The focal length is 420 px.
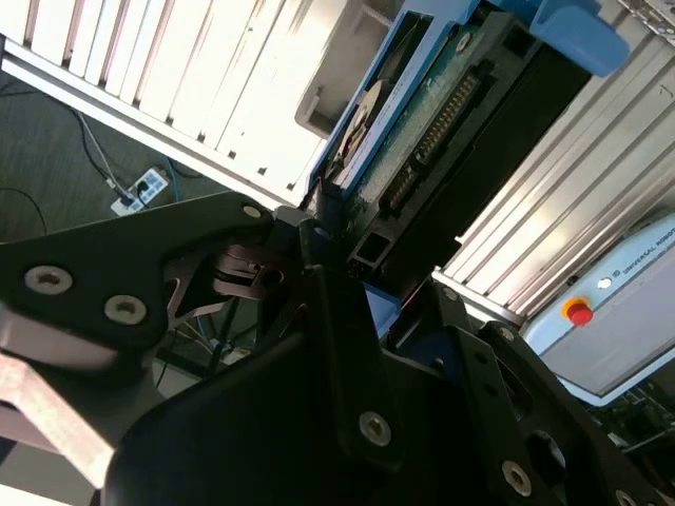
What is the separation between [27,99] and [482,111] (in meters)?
1.627

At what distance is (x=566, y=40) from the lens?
87 mm

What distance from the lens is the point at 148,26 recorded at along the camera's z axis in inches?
17.06

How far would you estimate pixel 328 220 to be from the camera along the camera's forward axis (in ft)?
0.442

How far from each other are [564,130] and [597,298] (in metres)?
0.233

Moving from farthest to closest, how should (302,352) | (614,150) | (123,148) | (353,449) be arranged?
1. (123,148)
2. (614,150)
3. (302,352)
4. (353,449)

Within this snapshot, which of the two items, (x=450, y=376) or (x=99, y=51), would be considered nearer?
(x=450, y=376)

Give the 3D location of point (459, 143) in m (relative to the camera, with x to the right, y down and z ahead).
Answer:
(0.032, -0.027, 0.107)

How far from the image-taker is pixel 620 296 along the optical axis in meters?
0.552

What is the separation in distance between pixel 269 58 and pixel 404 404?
0.443m

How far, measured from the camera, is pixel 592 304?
556mm

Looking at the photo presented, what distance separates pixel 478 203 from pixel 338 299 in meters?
0.050

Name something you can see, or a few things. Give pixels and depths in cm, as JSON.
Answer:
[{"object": "disk", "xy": [423, 115], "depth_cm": 11.4}]

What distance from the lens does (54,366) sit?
6.7 centimetres

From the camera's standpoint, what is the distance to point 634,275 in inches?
20.92

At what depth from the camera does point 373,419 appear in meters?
0.070

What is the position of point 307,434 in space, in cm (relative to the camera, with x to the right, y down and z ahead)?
(-0.5, 3.1, 6.9)

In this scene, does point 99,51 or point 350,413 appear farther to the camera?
point 99,51
